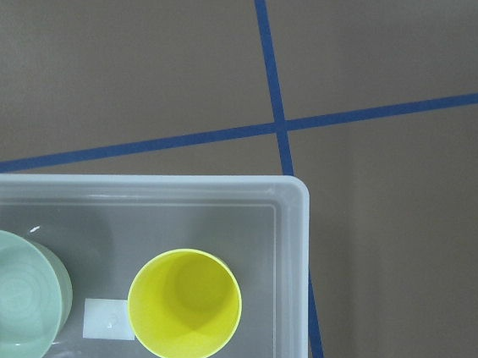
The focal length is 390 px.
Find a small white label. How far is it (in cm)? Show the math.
Position in the image: (106, 322)
Edge pixels: (108, 339), (110, 300)
Size in the image = √((110 − 108)² + (339 − 300)²) = 39 px
True size ≈ 3.4 cm
Depth = focal length × true size ÷ size in the image = 390 × 3.4 ÷ 39 = 34.0 cm
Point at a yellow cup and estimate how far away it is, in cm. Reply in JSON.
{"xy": [184, 302], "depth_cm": 34.1}
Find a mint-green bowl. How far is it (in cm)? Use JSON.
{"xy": [35, 278], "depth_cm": 34.2}
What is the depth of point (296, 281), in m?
0.28
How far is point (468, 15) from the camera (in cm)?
36.8
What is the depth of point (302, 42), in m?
0.36
